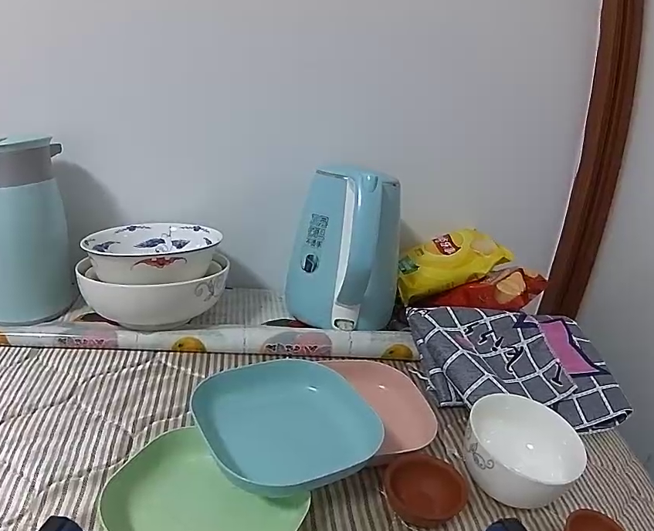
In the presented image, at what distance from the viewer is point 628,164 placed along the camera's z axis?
2.215 feet

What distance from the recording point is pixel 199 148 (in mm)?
640

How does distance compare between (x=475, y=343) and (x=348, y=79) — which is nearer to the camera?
(x=475, y=343)

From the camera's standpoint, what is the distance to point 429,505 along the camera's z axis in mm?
354

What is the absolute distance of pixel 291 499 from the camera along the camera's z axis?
1.069 feet

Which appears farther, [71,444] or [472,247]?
[472,247]

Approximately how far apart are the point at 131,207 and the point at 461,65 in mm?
531

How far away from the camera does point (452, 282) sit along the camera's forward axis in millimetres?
655

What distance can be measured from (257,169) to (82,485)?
0.48 m

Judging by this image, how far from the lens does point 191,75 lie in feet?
1.98

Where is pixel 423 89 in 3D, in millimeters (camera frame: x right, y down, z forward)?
(145, -271, 672)

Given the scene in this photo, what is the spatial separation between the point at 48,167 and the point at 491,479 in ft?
1.98

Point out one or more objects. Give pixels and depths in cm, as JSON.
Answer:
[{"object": "blue kettle", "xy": [343, 259], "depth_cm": 55.5}, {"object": "folded checked cloth", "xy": [515, 356], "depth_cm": 54.8}, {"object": "white bowl", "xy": [523, 451], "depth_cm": 41.6}, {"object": "blue thermos", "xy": [20, 228], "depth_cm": 49.3}, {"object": "blue plate", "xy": [288, 427], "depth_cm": 37.8}, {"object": "pink plate", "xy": [398, 407], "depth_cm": 47.2}]

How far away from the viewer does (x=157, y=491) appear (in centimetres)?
32.4

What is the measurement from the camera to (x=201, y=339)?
1.697 feet

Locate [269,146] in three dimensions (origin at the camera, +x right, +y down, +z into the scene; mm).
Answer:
(-78, -172, 659)

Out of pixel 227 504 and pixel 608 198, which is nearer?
pixel 227 504

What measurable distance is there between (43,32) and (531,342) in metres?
0.78
